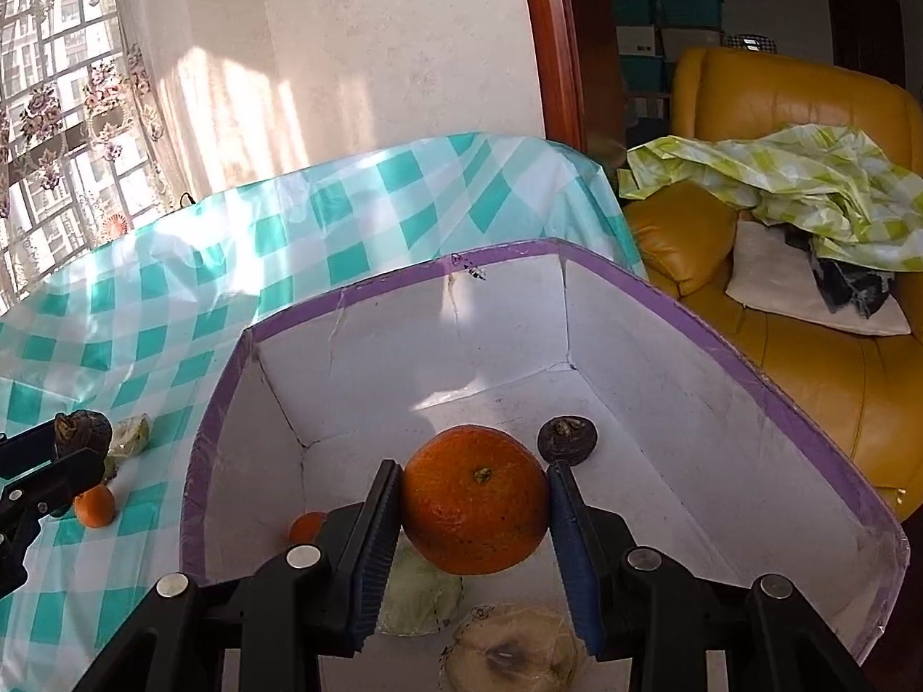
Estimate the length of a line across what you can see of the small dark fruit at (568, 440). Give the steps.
Real size: about 4.0 cm
Edges: (536, 437), (596, 444)
Size in pixels = sqrt((596 - 536)^2 + (444 - 437)^2) = 60 px
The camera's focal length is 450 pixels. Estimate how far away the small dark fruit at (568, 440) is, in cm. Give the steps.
Depth = focal length * real size / size in pixels = 450 * 4.0 / 60 = 30.0 cm
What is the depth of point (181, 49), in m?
0.757
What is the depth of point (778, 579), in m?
0.062
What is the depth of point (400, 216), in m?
0.586
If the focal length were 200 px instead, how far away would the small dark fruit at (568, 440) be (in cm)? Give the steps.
Depth = focal length * real size / size in pixels = 200 * 4.0 / 60 = 13.3 cm
